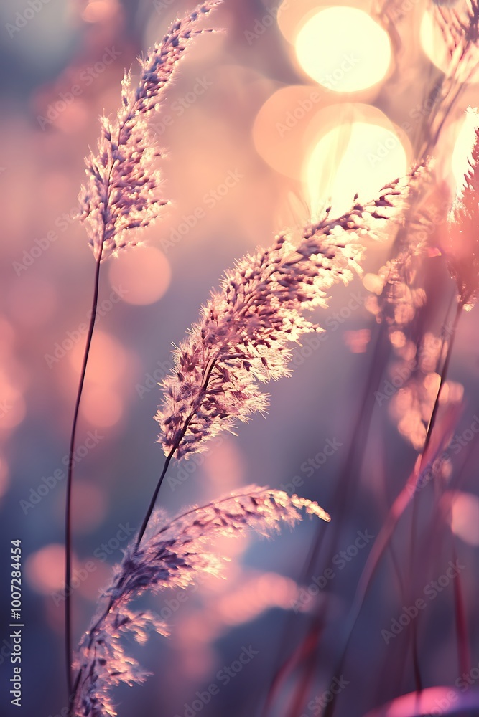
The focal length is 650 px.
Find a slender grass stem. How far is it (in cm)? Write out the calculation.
Location: (68, 484)
Edge pixels: (68, 692), (100, 247)
Span in the image = sqrt((100 - 68)^2 + (692 - 247)^2) = 446 px
Physical span: about 14.2 cm
Depth = focal length * physical span / span in the image = 650 * 14.2 / 446 = 20.7 cm
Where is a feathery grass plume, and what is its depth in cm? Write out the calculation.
Location: (261, 323)
Edge pixels: (161, 441), (414, 170)
Span in the image = sqrt((414 - 161)^2 + (441 - 170)^2) = 371 px
Physical span: about 11.3 cm
Depth = focal length * physical span / span in the image = 650 * 11.3 / 371 = 19.8 cm
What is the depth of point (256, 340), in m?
0.20
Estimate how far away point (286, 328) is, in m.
0.20
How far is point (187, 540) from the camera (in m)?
0.20
